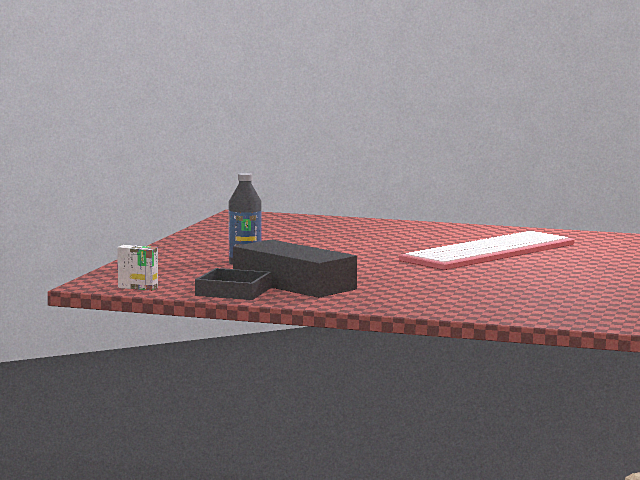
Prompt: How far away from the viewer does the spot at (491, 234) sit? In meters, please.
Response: ~3.68 m

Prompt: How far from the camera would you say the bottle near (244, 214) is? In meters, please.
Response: ~3.28 m

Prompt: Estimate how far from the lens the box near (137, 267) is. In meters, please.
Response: ~3.05 m

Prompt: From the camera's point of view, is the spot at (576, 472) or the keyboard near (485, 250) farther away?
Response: the spot at (576, 472)

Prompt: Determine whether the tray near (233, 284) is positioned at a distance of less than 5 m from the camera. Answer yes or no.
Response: yes

